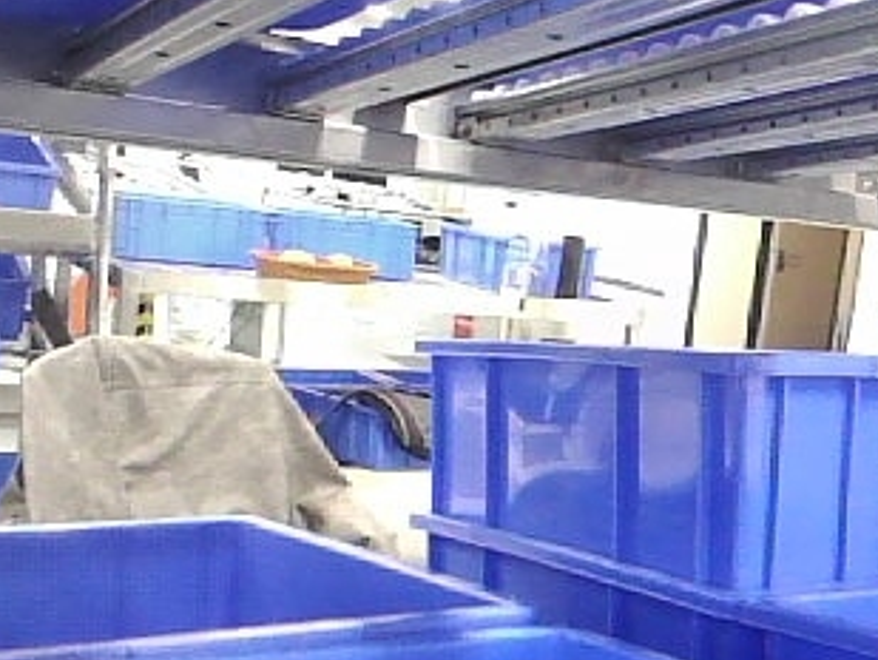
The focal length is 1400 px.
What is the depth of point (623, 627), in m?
0.964
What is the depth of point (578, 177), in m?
1.184
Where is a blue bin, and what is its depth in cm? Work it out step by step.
Position in the image: (777, 473)
Edge pixels: (745, 590), (753, 354)
Size in the image = sqrt((753 - 745)^2 + (590 - 354)^2) = 236 px
True size: about 14.9 cm
Depth = focal length * true size / size in the image = 1400 * 14.9 / 236 = 88.4 cm
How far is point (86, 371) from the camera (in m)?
2.068
